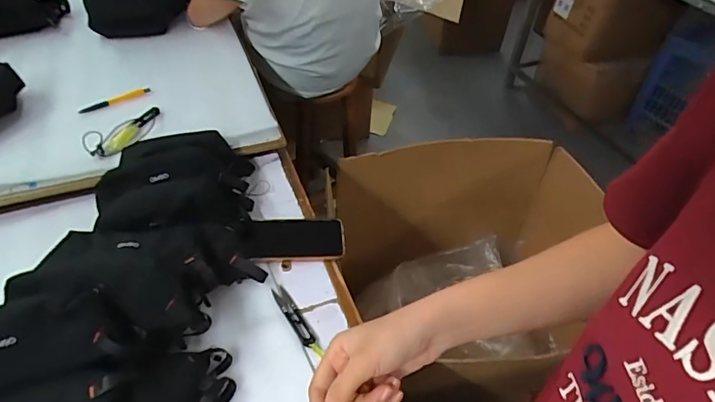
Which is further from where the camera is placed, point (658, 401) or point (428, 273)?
point (428, 273)

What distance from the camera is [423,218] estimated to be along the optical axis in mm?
1293

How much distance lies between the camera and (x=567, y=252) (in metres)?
0.389

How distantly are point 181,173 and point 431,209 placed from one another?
0.760 meters

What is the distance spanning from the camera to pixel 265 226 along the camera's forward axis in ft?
2.372

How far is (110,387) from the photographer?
462 mm

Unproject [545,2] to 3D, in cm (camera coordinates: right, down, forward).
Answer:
(100.7, -106.7, 247.3)

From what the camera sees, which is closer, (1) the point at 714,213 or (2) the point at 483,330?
(1) the point at 714,213

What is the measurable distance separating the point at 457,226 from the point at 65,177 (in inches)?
38.09

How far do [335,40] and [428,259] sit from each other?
0.663 m

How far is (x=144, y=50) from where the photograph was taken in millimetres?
1018

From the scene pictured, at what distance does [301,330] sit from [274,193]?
267mm

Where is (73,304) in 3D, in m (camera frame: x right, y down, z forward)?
(-0.298, 0.109, 0.484)

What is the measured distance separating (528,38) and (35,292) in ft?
8.158

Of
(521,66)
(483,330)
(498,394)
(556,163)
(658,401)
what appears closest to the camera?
(658,401)

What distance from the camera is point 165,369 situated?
0.537 m

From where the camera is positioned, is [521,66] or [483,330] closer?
[483,330]

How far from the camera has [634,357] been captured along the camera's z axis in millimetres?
209

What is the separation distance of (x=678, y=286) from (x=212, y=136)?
68.2 centimetres

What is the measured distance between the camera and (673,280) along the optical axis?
206mm

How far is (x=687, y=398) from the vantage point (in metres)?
0.182

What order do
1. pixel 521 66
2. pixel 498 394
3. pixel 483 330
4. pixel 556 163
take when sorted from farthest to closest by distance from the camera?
pixel 521 66 → pixel 556 163 → pixel 498 394 → pixel 483 330

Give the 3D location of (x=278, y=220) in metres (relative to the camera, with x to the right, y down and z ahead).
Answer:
(-0.126, 0.031, 0.731)
